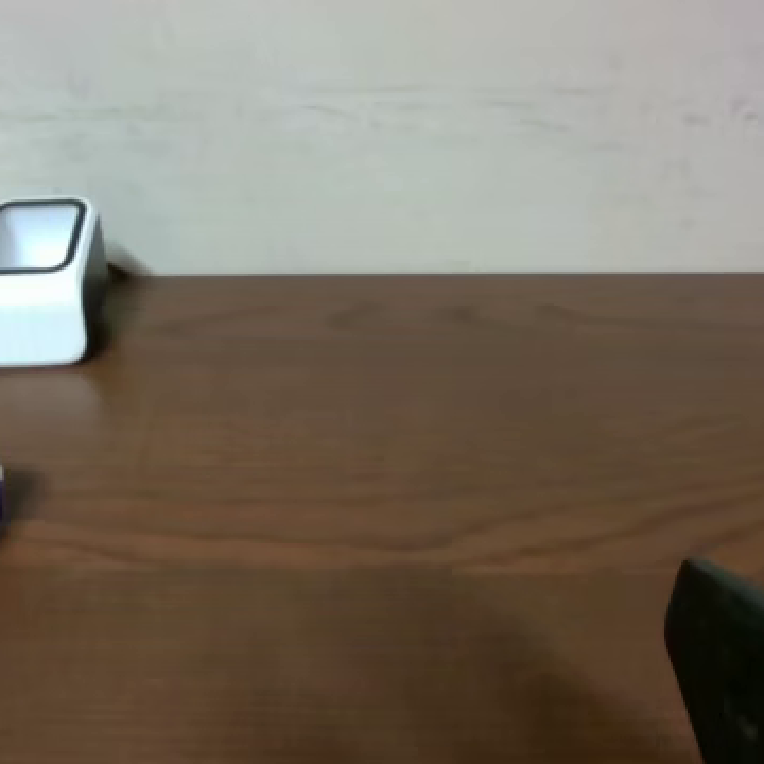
[request] Compute the lateral displacement of the white barcode scanner at (30, 285) from the center of the fingertips. I need it in mm. No need to be exact.
[reply] It comes to 188 mm to the left.
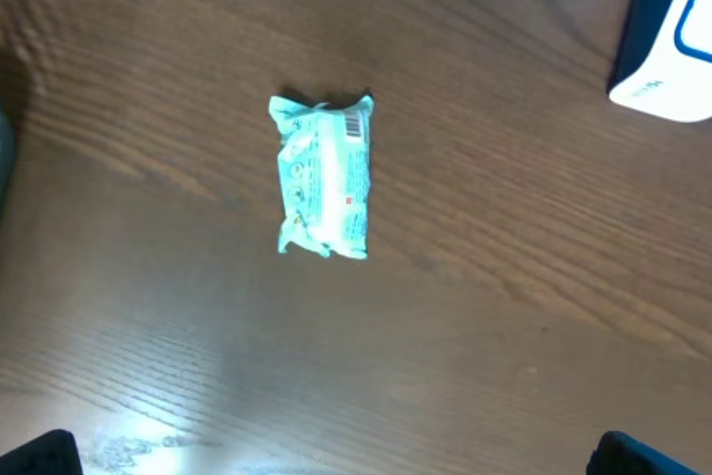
[request] Compute the lateral displacement of the white barcode scanner at (704, 22) from the center of the fingertips. I need it in mm. No need to be exact.
[reply] It comes to 265 mm to the right.
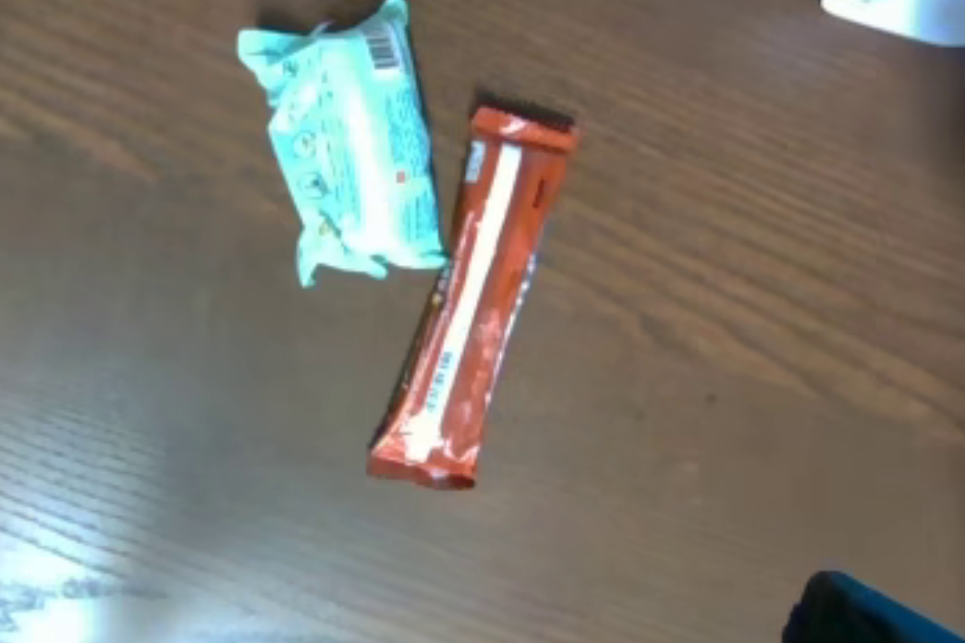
[request] Compute the lateral displacement of the teal packet at (334, 76) from the center of the fingertips. I need it in mm. No need to be exact.
[reply] It comes to 7 mm to the left.
